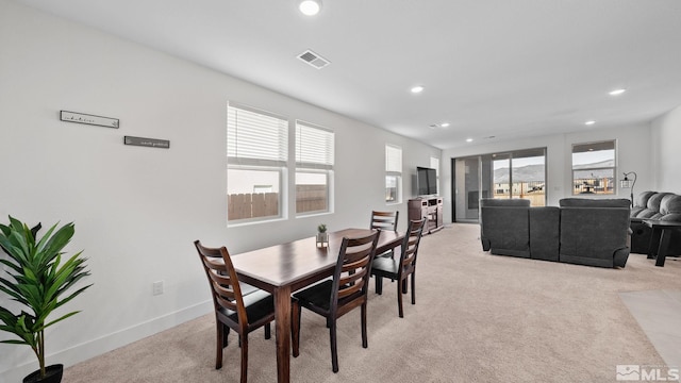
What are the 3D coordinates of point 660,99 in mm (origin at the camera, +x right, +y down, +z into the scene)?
(5038, -1450, 4086)

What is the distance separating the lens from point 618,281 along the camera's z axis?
329 cm

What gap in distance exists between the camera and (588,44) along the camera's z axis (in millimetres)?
2404

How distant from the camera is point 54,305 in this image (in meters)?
1.54

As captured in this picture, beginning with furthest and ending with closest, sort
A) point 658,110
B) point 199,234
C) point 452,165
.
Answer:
point 452,165 > point 658,110 > point 199,234

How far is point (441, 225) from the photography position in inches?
312

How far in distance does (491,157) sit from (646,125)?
3.23 m

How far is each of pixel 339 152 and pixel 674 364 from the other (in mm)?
3961

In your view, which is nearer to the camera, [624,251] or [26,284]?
[26,284]

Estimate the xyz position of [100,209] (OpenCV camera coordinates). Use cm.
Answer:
(-190, 14, 205)

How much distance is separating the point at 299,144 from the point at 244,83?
106 centimetres

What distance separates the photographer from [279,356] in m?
1.55

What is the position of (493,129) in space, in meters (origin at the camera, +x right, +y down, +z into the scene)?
(3.51, -1.43, 5.96)

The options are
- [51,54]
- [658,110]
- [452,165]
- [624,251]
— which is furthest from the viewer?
[452,165]

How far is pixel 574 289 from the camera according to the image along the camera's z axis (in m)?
3.07

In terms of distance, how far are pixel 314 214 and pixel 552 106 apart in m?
4.35

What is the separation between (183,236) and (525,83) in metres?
4.36

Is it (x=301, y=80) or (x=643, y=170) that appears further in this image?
(x=643, y=170)

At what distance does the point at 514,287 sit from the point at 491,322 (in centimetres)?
110

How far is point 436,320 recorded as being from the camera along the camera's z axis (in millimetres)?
2428

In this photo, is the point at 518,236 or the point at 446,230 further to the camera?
the point at 446,230

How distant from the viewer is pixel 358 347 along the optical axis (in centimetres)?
204

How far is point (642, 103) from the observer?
4297mm
